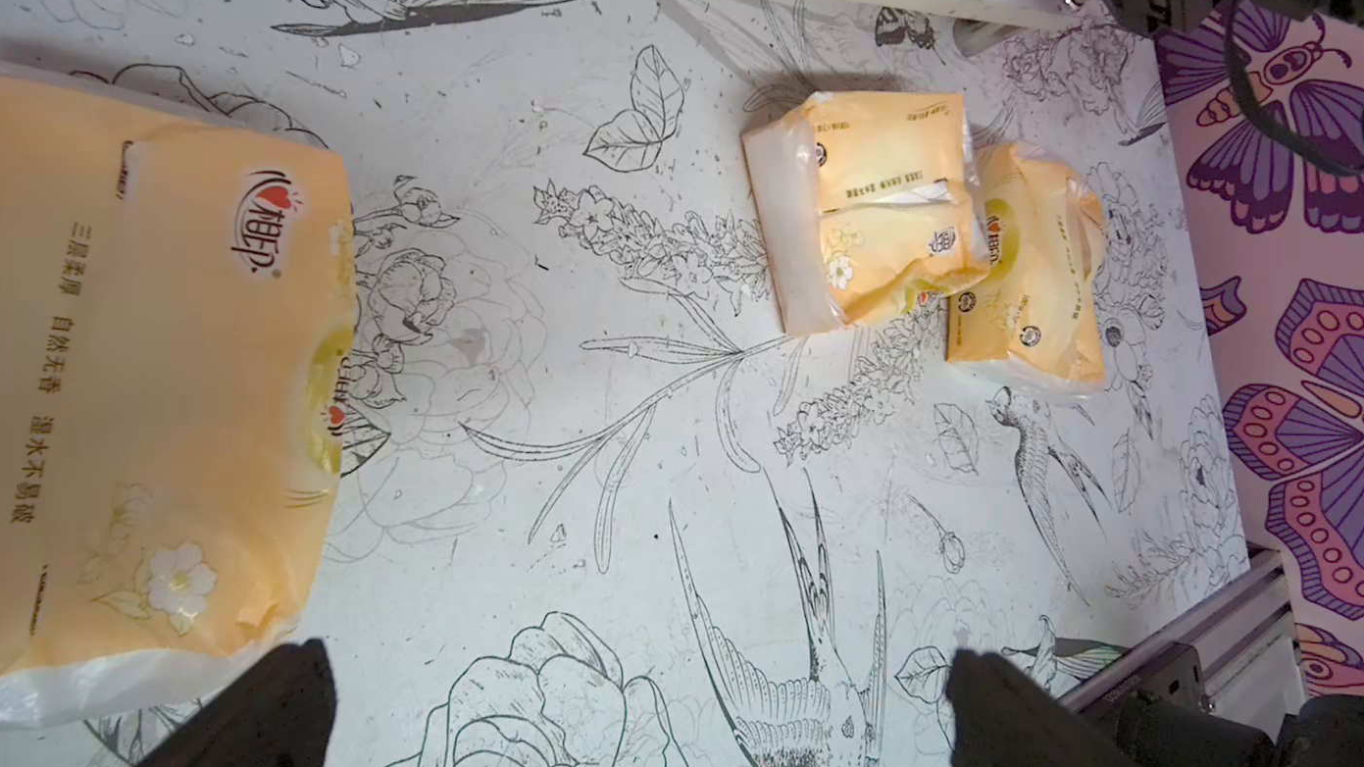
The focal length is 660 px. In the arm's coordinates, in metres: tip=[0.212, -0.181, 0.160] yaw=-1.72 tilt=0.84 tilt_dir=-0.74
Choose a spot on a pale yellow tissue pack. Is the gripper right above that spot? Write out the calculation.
Pale yellow tissue pack: pixel (35, 464)
Where the gripper would land: (407, 556)
Offset right in the image ≈ -0.089 m
Offset up in the image ≈ 0.030 m
Image right, in the arm's axes = (cos(yaw), sin(yaw)) = (cos(-1.72), sin(-1.72)) = (-0.149, -0.989)
Image up, in the arm's axes = (-sin(yaw), cos(yaw)) = (0.989, -0.149)
Move = offset right × image right + offset up × image up = -0.089 × (-0.149, -0.989) + 0.030 × (0.989, -0.149) = (0.043, 0.084) m
New position = tip + move = (0.212, -0.181) + (0.043, 0.084) = (0.255, -0.097) m
Distance to move = √(0.043² + 0.084²) = 0.094 m
Lined up (within 0.02 m)? 0.094 ≥ 0.02, so no
